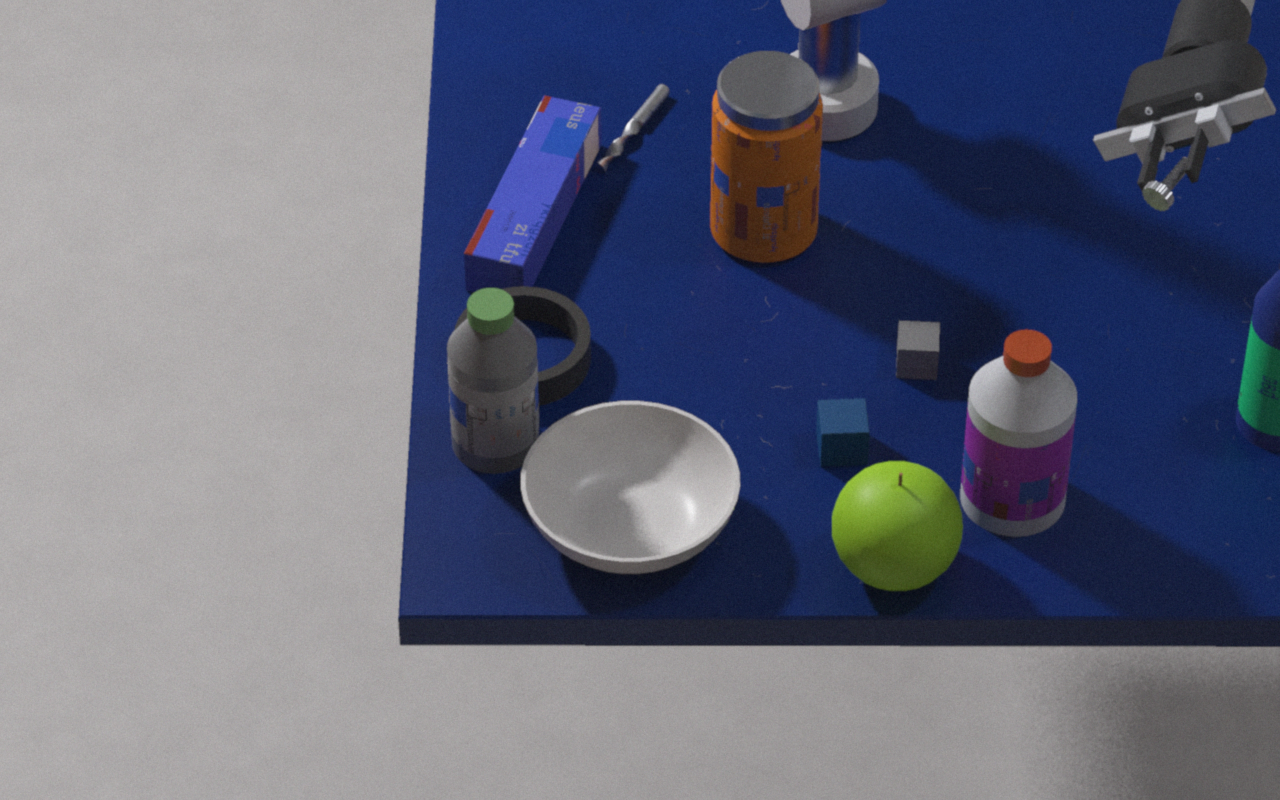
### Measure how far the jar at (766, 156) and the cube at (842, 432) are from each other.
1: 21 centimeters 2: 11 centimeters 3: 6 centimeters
1

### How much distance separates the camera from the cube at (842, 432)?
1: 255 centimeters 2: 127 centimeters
1

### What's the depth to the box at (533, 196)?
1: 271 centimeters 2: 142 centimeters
1

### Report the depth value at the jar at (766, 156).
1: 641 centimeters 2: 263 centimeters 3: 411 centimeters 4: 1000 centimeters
2

